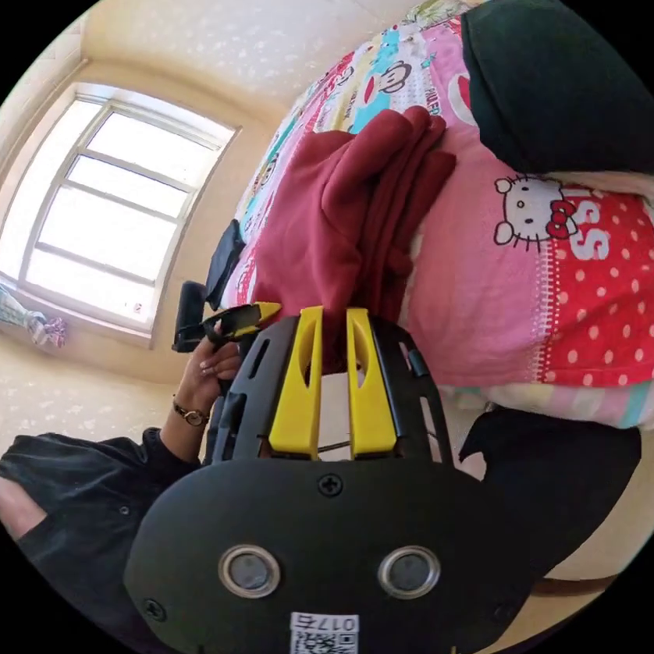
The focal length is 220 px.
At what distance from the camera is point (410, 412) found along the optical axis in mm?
68

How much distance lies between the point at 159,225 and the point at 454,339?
81.18 inches

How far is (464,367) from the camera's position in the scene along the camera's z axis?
0.158m

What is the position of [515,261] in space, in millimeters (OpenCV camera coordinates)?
(143, -48, 125)

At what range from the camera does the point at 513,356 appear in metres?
0.126

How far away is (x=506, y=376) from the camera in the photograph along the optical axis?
13.5cm

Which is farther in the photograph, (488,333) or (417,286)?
(417,286)

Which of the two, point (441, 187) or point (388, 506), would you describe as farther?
point (441, 187)

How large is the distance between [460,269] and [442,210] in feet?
0.239

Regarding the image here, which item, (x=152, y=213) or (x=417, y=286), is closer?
(x=417, y=286)

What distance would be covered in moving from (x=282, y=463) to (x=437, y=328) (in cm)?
16.9

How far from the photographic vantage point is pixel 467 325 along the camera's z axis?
154 mm

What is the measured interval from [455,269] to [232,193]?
1839 mm

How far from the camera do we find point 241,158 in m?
1.416

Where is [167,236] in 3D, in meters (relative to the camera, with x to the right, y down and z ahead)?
(-1.295, -0.714, 1.411)

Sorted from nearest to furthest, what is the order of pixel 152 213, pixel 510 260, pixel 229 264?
pixel 510 260 < pixel 229 264 < pixel 152 213

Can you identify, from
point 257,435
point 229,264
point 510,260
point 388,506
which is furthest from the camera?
point 229,264

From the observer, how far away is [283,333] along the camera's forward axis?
0.330ft

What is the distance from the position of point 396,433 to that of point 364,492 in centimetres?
2.4

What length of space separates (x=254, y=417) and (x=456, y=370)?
16.4cm

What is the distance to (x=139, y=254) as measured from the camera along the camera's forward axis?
4.321 ft

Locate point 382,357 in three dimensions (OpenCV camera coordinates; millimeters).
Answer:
(23, 13, 89)

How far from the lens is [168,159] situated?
4.205 feet
